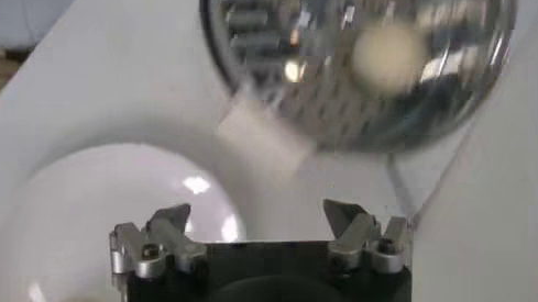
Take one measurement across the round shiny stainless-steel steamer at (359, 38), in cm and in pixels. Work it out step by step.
Physical size ~ 27.8 cm
Opposite edges: (211, 38), (508, 38)
Size in pixels = 508 - 211 = 297 px
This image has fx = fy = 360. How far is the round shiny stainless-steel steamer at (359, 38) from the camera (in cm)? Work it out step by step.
Depth = focal length * physical size / size in pixels = 360 * 27.8 / 297 = 33.7 cm
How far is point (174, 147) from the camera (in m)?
0.491
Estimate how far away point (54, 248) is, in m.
0.453
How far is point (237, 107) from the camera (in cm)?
30.8
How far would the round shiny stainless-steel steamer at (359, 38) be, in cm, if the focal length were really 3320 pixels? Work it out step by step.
Depth = focal length * physical size / size in pixels = 3320 * 27.8 / 297 = 310.8 cm
